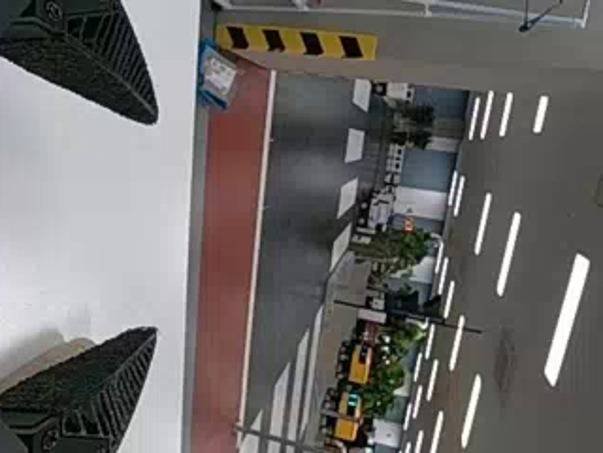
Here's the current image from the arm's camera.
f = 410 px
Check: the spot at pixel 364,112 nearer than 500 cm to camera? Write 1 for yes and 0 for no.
0
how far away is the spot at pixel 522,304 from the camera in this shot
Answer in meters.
Around 4.920 m.
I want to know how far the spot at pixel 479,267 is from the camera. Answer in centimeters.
Maybe 758.4 cm.
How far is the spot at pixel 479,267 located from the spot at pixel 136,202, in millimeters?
Around 8051 mm.
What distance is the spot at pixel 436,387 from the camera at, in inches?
Around 363.7 in.
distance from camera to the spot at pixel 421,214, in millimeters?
It's about 13589 mm away.
